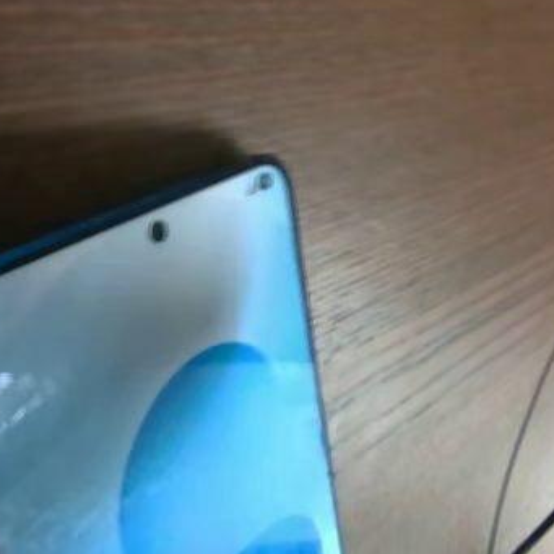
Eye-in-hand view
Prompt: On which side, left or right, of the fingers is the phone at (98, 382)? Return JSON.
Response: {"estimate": "left"}

